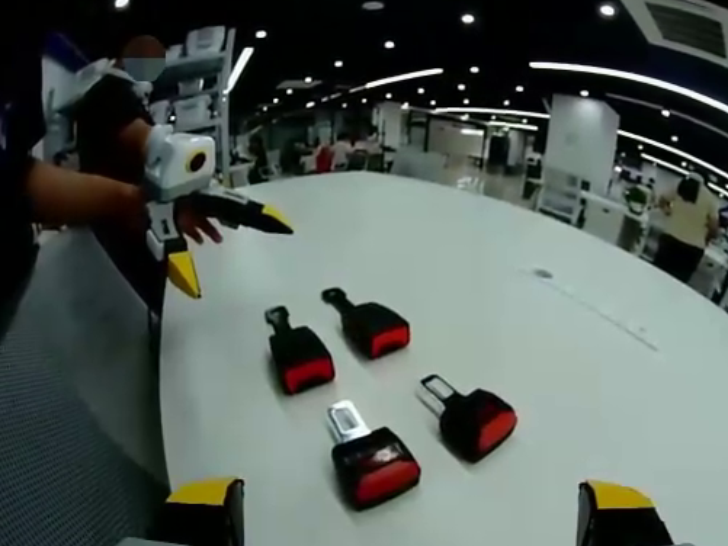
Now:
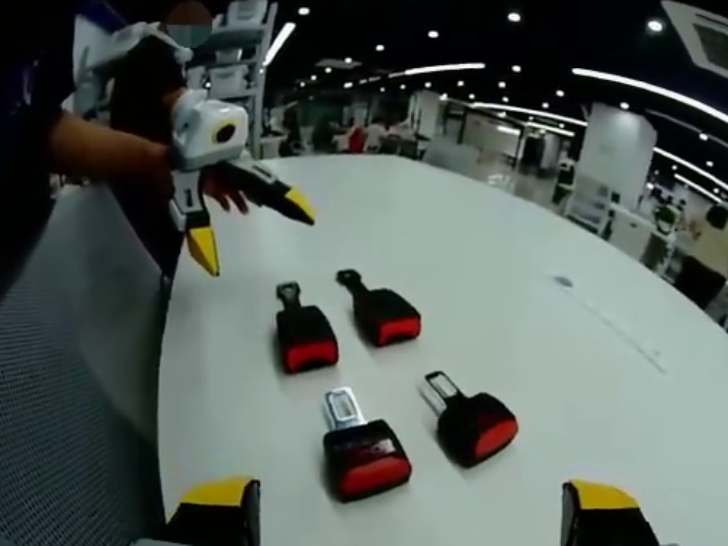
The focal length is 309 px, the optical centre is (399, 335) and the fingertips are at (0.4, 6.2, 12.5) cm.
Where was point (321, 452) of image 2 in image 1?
[331, 465]
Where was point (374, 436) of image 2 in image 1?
[380, 443]
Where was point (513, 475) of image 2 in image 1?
[519, 465]
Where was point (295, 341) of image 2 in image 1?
[291, 363]
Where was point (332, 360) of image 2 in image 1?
[328, 377]
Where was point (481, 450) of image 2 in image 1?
[484, 445]
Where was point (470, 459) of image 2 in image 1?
[474, 454]
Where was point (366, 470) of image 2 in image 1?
[377, 477]
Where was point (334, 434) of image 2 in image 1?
[342, 447]
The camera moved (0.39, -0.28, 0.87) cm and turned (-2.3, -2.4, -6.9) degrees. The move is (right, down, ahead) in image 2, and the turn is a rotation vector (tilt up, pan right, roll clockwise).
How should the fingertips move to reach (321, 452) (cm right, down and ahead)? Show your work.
Match in image 1: (331, 465)
Lens distortion: too large to triangulate
Estimated depth ≈ 21.2 cm
Right of the camera ≈ -5.7 cm
Down from the camera ≈ 8.6 cm
From the fingertips = (right, down, depth) - fingertips = (-5.7, 8.6, 21.2) - (0.4, 6.2, 12.5) = (-6.1, 2.4, 8.7) cm
Between the fingers? no
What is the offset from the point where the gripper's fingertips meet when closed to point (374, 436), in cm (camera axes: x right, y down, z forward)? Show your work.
Match in image 1: (380, 443)
Lens distortion: small
Corrected for the turn = (380, 443) rotated by (2.3, 2.4, 6.9) degrees = (381, 427)
Parallax in y = 427 - 436 = -9 px, too small to triangulate
Estimated depth ≈ 19.8 cm
Right of the camera ≈ -1.7 cm
Down from the camera ≈ 6.7 cm
From the fingertips = (right, down, depth) - fingertips = (-1.7, 6.7, 19.8) - (0.4, 6.2, 12.5) = (-2.1, 0.5, 7.3) cm
Between the fingers? no
